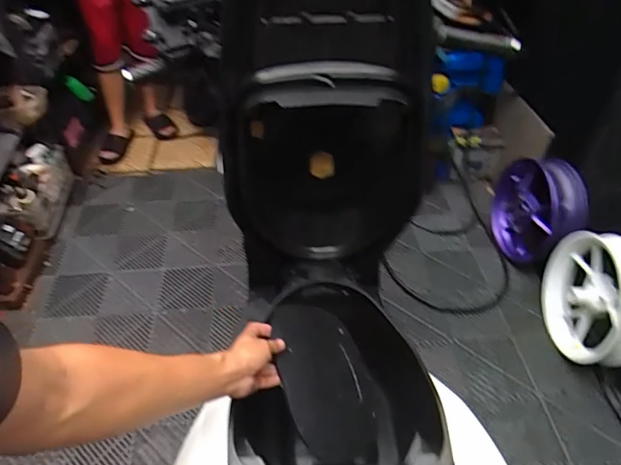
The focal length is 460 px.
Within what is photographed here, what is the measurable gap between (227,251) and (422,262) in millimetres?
782

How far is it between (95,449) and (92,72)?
1.686 m

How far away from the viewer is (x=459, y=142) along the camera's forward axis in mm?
2099

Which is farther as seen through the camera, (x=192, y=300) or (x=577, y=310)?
(x=192, y=300)

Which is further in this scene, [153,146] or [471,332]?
[153,146]

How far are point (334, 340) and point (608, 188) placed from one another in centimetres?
108.0

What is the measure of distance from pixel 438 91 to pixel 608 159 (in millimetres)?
754

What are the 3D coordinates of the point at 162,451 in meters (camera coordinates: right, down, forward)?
(-0.427, 0.631, 1.307)

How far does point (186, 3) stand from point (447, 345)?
4.243 ft

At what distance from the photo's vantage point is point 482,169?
216.3cm

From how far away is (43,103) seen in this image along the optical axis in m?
1.723

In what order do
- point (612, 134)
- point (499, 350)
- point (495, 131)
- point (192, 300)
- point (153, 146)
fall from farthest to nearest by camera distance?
1. point (153, 146)
2. point (495, 131)
3. point (192, 300)
4. point (499, 350)
5. point (612, 134)

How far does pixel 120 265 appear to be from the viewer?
1829 mm

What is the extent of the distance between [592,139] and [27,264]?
79.19 inches

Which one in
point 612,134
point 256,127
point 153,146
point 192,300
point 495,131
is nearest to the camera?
point 256,127

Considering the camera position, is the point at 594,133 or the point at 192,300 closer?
the point at 594,133

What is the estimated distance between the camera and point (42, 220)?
173.7 cm

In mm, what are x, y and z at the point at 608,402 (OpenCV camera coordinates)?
(868, 496, 1366)

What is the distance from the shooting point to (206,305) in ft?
5.517

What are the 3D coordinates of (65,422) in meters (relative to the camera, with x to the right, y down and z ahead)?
(-0.199, 0.154, 0.365)

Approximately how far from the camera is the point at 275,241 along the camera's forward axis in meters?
0.903

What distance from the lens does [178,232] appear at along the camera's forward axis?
1.949 metres

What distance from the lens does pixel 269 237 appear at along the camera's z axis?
35.28 inches
